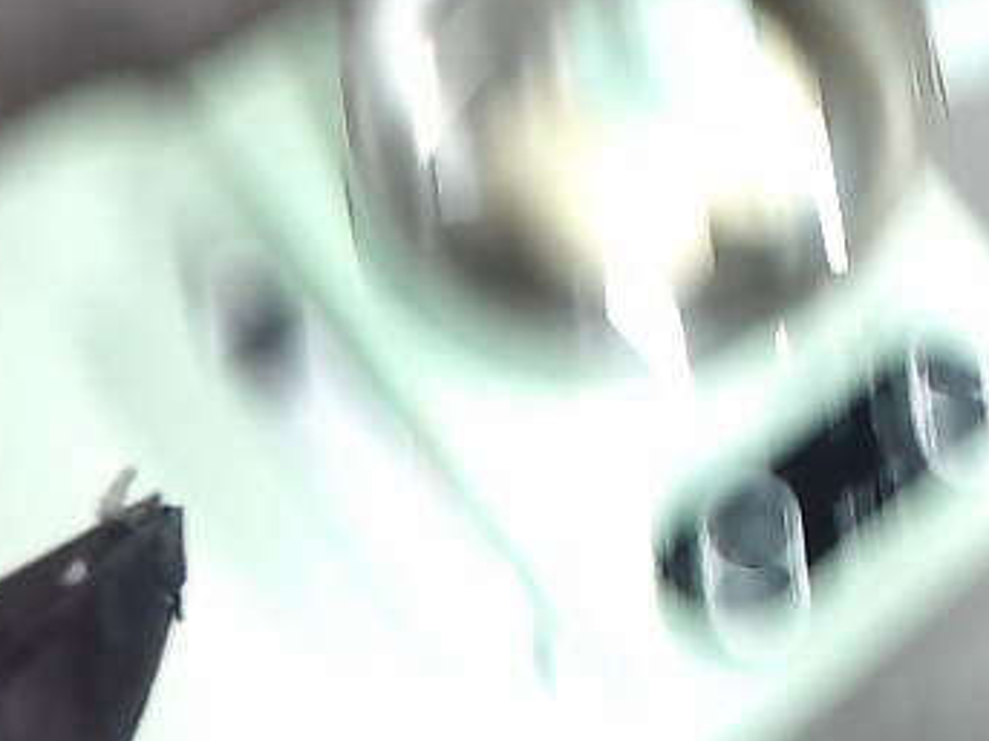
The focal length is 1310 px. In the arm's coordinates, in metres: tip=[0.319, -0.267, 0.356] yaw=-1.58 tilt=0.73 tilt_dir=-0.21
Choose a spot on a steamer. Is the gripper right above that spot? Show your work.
Steamer: pixel (650, 76)
Going straight down, the gripper lands at: (524, 636)
Offset right in the picture ~ 0.020 m
Offset up in the picture ~ 0.119 m
Picture right, in the arm's axes = (cos(yaw), sin(yaw)) = (cos(-1.58), sin(-1.58)) = (-0.009, -1.000)
Picture up, in the arm's axes = (-sin(yaw), cos(yaw)) = (1.000, -0.009)
Move = offset right * picture right + offset up * picture up = 0.020 * (-0.009, -1.000) + 0.119 * (1.000, -0.009) = (0.119, -0.021) m
New position = tip + move = (0.319, -0.267) + (0.119, -0.021) = (0.438, -0.288) m
Length of the move = sqrt(0.119**2 + (-0.021)**2) = 0.121 m
Lined up (within 0.02 m)? 0.121 >= 0.02, so no
